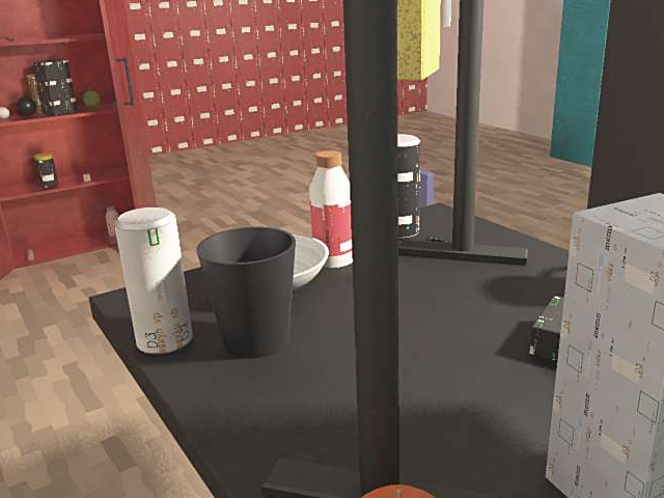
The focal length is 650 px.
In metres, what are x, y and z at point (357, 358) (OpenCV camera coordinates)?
(0.015, 0.066, 0.391)

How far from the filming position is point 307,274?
2.321 ft

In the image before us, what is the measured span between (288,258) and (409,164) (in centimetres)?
30.2

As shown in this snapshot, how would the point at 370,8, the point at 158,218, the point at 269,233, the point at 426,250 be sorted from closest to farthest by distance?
the point at 370,8
the point at 158,218
the point at 269,233
the point at 426,250

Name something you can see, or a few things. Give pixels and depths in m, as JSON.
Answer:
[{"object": "bottle", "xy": [331, 209], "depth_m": 0.773}, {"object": "cup", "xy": [250, 287], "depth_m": 0.580}, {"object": "box", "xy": [654, 347], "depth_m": 0.339}, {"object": "can", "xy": [154, 279], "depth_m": 0.599}]

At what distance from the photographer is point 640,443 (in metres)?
0.36

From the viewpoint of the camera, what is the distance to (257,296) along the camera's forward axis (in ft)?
1.92

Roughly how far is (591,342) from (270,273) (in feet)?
0.95

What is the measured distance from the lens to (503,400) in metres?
0.54

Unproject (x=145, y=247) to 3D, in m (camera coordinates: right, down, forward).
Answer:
(-0.165, -0.001, 0.586)

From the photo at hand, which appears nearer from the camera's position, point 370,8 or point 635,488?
point 370,8

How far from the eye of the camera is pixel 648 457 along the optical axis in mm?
358

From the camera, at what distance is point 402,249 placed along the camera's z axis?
82.4 cm

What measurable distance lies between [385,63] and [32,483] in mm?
1371

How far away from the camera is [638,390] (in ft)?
1.17

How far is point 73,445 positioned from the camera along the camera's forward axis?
148.9 centimetres

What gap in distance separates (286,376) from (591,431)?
278 millimetres
